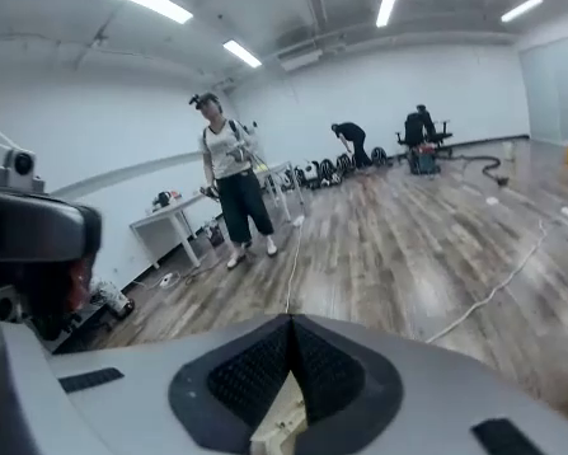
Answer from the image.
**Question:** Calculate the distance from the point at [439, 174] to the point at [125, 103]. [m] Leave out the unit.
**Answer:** 5.12

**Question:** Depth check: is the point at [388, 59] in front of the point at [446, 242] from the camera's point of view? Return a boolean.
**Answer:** false

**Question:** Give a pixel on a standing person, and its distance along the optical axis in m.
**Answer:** [228, 188], 1.82 m

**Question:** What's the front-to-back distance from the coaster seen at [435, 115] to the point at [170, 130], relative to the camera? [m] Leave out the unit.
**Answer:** not in this picture

